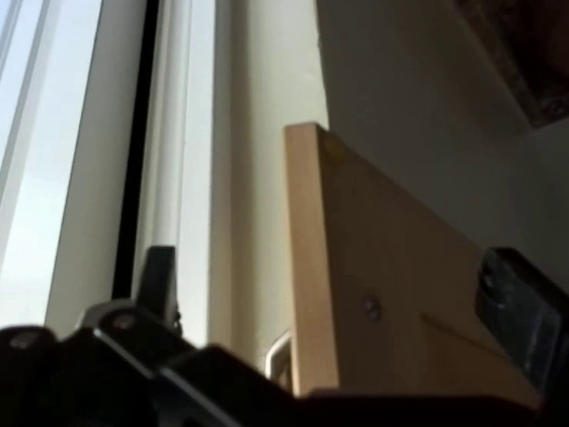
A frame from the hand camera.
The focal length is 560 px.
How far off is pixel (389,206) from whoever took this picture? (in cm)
Pixel (389,206) sits about 22.4 cm away.
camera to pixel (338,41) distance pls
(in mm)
Close to 302 mm.
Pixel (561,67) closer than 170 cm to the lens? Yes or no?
Yes.
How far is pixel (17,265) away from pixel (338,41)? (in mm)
About 210 mm.
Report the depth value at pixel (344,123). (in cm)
It's about 27.1 cm away.
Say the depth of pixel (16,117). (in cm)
Approximately 41.4 cm.
